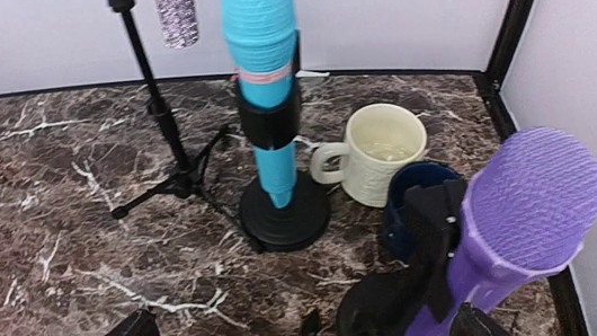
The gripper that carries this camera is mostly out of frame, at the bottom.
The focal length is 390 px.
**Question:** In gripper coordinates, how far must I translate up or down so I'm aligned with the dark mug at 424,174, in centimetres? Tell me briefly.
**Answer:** The gripper should go 12.0 cm down.

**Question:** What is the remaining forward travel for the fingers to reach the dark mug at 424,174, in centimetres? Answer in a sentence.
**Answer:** Projected onto the approach axis, the distance from the fingertips to the dark mug at 424,174 comes to 28.4 cm.

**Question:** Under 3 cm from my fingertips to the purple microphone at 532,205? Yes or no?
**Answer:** no

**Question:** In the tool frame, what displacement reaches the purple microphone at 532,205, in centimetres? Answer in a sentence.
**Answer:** The gripper should go 6.8 cm right, 2.5 cm up and 2.2 cm forward.

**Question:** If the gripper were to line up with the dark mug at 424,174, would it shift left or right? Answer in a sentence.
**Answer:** The dark mug at 424,174 is positioned to the gripper's right.

